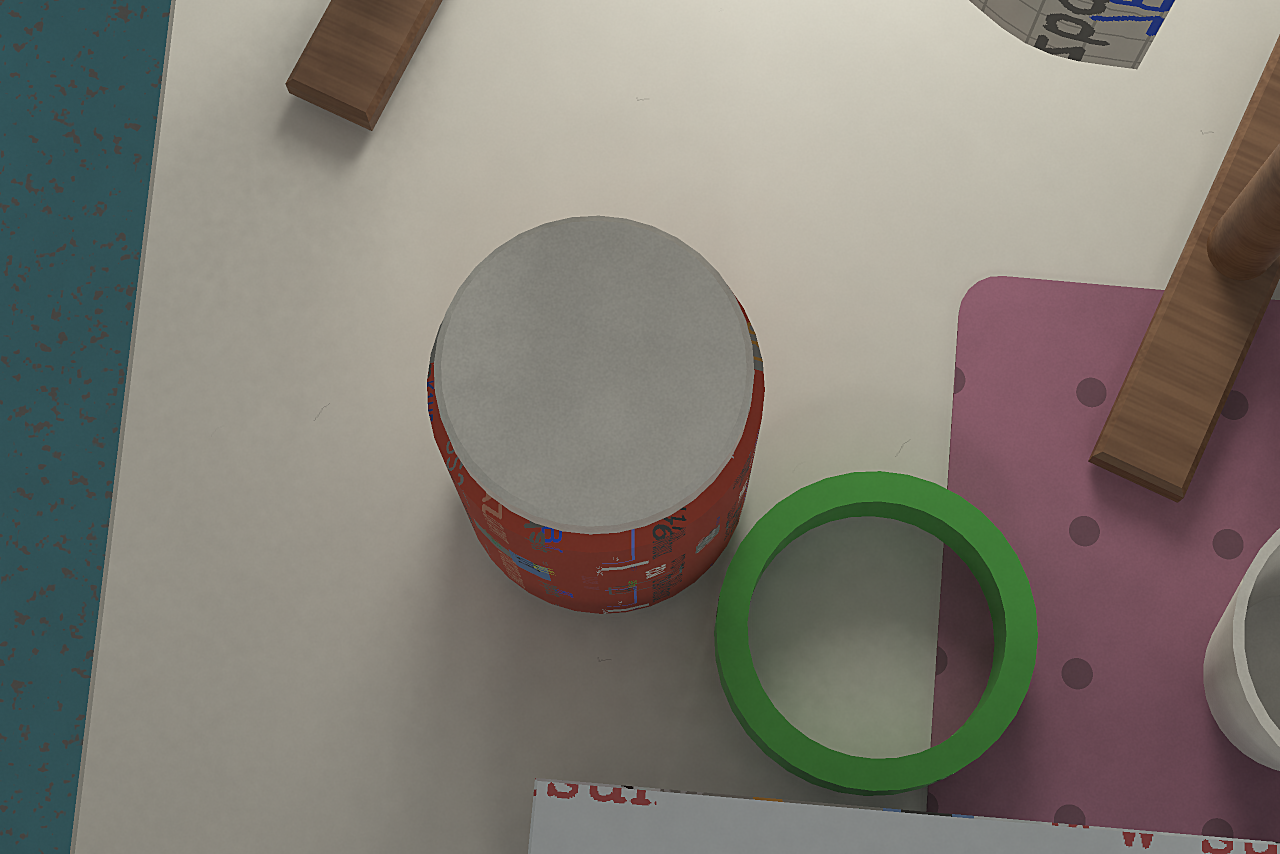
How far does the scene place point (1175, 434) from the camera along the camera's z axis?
0.69m

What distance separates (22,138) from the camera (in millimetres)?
1391

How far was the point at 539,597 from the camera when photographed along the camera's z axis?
0.68 m

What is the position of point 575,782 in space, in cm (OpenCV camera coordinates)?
(-1.7, 9.5, 60.1)

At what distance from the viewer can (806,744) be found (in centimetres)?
65.4

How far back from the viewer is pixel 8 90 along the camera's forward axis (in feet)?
4.58

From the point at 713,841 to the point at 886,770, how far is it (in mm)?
76

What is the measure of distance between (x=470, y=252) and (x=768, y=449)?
0.373ft

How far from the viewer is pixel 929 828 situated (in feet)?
1.96

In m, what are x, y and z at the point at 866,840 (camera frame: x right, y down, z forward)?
(0.060, 0.110, 0.597)

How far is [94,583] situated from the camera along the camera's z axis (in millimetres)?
1328

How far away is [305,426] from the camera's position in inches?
27.68

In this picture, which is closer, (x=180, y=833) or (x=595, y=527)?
(x=595, y=527)

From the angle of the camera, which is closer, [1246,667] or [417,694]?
[1246,667]

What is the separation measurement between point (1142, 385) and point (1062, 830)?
6.18 inches

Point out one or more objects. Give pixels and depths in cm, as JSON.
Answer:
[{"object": "jar", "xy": [598, 411], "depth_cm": 56.3}]

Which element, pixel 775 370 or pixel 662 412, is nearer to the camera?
pixel 662 412

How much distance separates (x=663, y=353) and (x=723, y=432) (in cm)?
2.5
